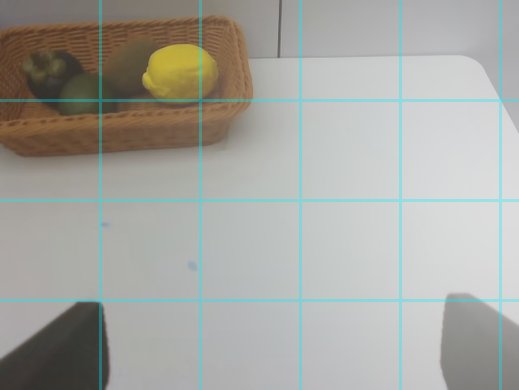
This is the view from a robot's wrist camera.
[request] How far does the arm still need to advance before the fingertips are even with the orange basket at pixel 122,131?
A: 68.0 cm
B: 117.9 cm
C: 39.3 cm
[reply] C
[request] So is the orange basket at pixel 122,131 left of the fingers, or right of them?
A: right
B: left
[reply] B
